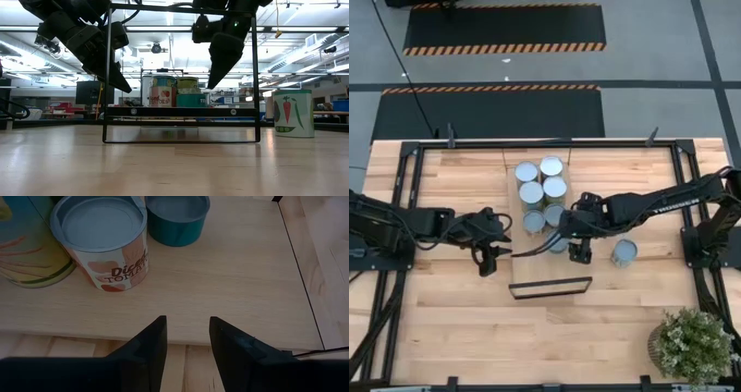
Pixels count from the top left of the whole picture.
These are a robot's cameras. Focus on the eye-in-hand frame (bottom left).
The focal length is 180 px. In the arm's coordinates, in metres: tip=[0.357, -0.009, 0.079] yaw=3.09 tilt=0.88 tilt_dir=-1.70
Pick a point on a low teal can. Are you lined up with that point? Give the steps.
Low teal can: at (177, 218)
Going straight down, the gripper lands at: (182, 345)
Error right in the image ≈ -0.008 m
Error up in the image ≈ 0.116 m
Image right, in the arm's axes = (cos(yaw), sin(yaw)) = (cos(3.09), sin(3.09)) = (-0.999, 0.052)
Image up, in the arm's axes = (-sin(yaw), cos(yaw)) = (-0.052, -0.999)
Move = error right × image right + error up × image up = -0.008 × (-0.999, 0.052) + 0.116 × (-0.052, -0.999) = (0.002, -0.116) m
New position = tip + move = (0.357, -0.009) + (0.002, -0.116) = (0.359, -0.125) m
Length of the move = √(0.002² + (-0.116)²) = 0.116 m
Lined up (within 0.02 m)? 0.116 ≥ 0.02, so no
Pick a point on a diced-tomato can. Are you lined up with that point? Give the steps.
Diced-tomato can: at (104, 239)
Going straight down, the gripper lands at: (182, 345)
Error right in the image ≈ -0.062 m
Error up in the image ≈ 0.059 m
Image right, in the arm's axes = (cos(yaw), sin(yaw)) = (cos(3.09), sin(3.09)) = (-0.999, 0.052)
Image up, in the arm's axes = (-sin(yaw), cos(yaw)) = (-0.052, -0.999)
Move = error right × image right + error up × image up = -0.062 × (-0.999, 0.052) + 0.059 × (-0.052, -0.999) = (0.059, -0.062) m
New position = tip + move = (0.357, -0.009) + (0.059, -0.062) = (0.416, -0.071) m
Length of the move = √(0.059² + (-0.062)²) = 0.086 m
Lined up (within 0.02 m)? 0.086 ≥ 0.02, so no
